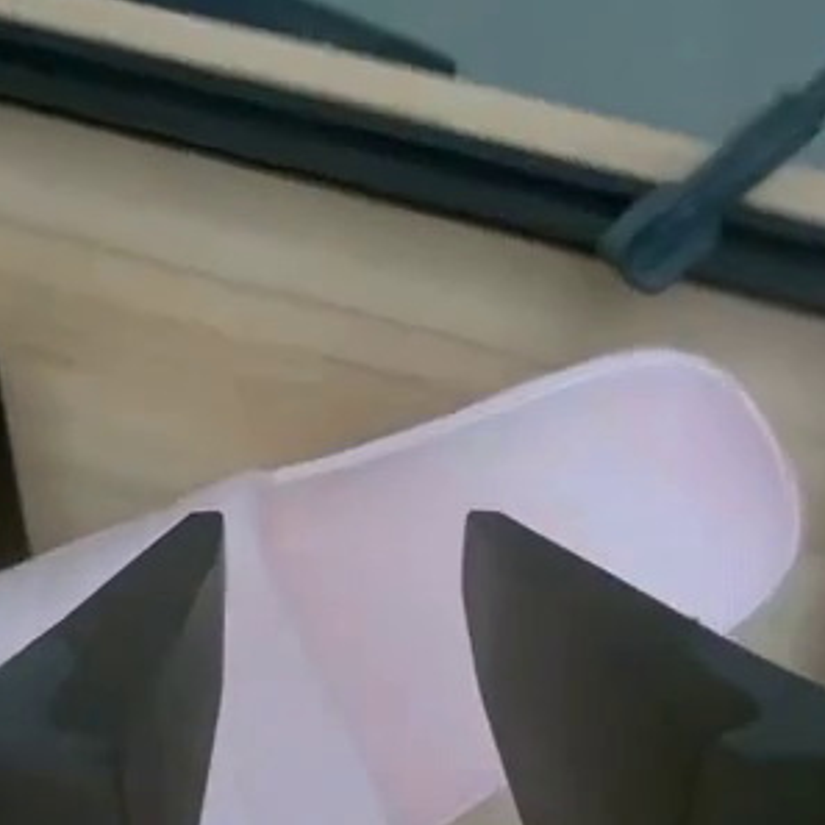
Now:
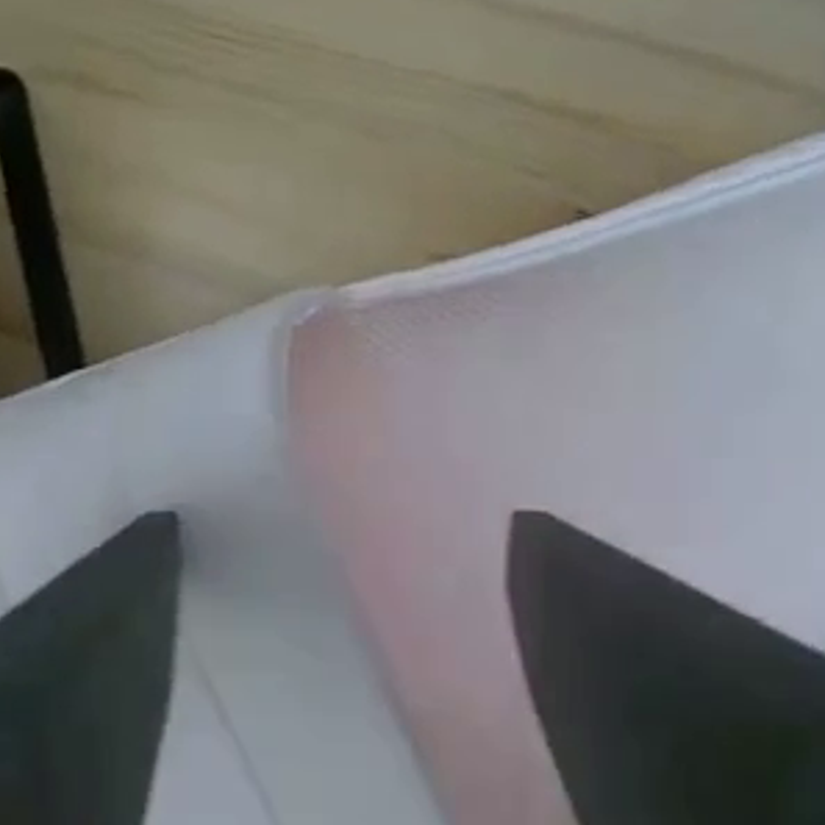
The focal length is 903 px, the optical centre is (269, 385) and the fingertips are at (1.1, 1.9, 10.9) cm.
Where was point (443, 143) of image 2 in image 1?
[290, 391]
